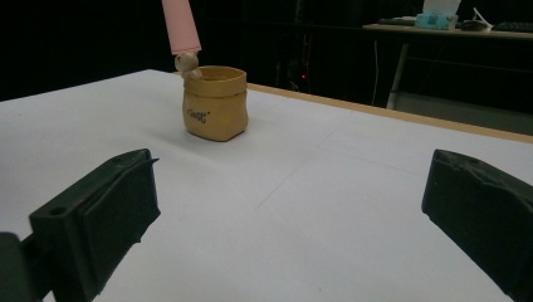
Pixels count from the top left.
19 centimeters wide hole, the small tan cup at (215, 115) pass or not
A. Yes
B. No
A.
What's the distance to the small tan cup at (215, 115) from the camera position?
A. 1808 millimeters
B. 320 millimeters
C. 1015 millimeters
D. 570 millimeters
B.
